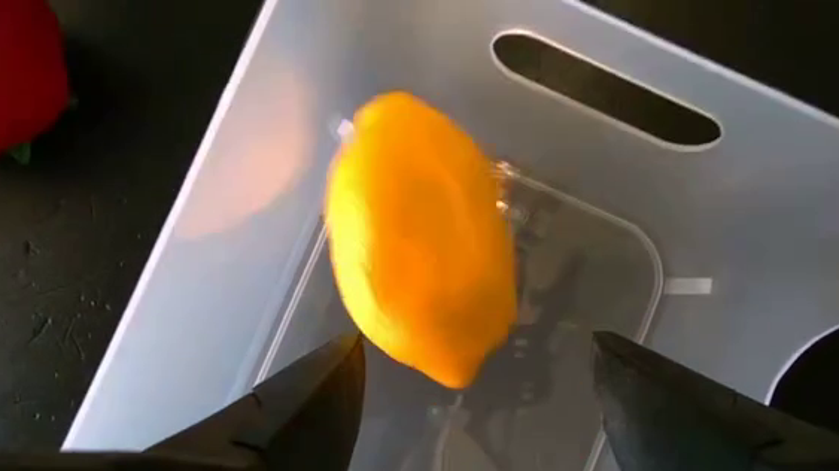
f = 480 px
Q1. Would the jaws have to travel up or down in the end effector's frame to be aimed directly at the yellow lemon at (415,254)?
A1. up

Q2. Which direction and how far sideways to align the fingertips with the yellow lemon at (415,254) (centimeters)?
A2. left: 1.6 cm

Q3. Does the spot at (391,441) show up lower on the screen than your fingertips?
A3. yes

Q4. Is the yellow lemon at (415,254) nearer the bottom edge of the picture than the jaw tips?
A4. no

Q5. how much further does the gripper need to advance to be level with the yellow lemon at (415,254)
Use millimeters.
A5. 11 mm

